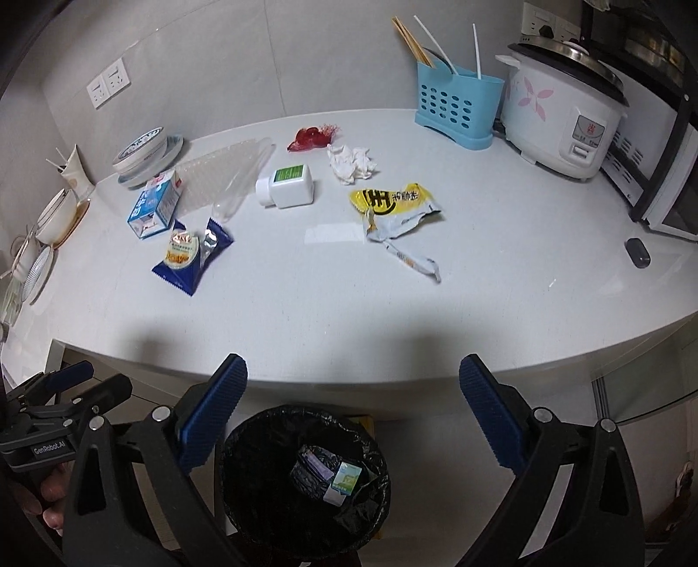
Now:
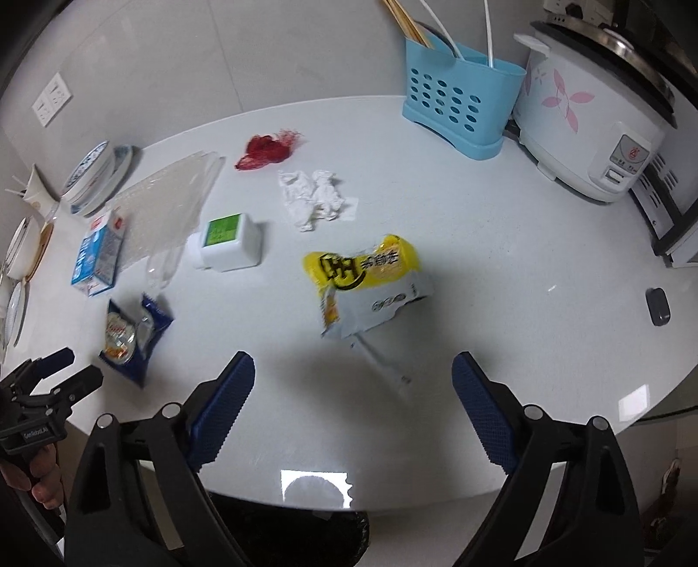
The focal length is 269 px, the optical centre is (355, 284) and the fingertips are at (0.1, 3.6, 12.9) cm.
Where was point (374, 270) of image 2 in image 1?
[401, 202]
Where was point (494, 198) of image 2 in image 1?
[486, 172]
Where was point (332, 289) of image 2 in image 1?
[371, 212]
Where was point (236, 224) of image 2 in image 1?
[300, 169]
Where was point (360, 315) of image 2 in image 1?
[393, 228]
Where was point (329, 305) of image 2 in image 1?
[370, 220]
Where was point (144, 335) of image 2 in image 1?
[206, 248]
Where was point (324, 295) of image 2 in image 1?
[365, 216]
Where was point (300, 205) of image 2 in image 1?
[345, 165]
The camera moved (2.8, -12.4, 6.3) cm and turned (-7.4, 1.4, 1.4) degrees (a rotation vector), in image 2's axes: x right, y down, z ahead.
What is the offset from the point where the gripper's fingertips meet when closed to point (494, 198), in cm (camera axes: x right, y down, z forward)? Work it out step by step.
Same point in image 1: (486, 172)
Lens distortion: too large to triangulate
Depth by eye ~ 27.2 cm
Right of the camera ~ 16.1 cm
Down from the camera ~ -10.0 cm
From the fingertips = (right, down, depth) - fingertips = (16.1, -10.0, 27.2) - (0.1, 3.6, 12.9) = (16.0, -13.6, 14.3) cm
Would the fingertips close on that exact spot? no
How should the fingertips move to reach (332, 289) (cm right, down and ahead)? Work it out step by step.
Same point in image 1: (371, 212)
Lens distortion: small
Without the rotation = (371, 212) rotated by (7.4, -1.4, -1.4) degrees = (363, 173)
Shift in y = 173 - 289 = -116 px
Pixels from centre = 173 - 284 = -111 px
Depth = (focal length * move down - pixels from centre * move ahead) / shift = (269 * (-12.4) - (-111) * 6.3) / (-116) = (-3335.6 - (-699.3)) / (-116) = -2636.3 / (-116) = 22.7 cm
Right of the camera = (x - centre x) * depth / focal length = (332 - 355) * 22.7 / 269 = -1.9 cm
Down from the camera = (y - centre y) * depth / focal length = (289 - 284) * 22.7 / 269 = 0.4 cm
From the fingertips = (right, down, depth) - fingertips = (-1.9, 0.4, 22.7) - (0.1, 3.6, 12.9) = (-2.0, -3.2, 9.8) cm
Would the fingertips close on that exact spot? no
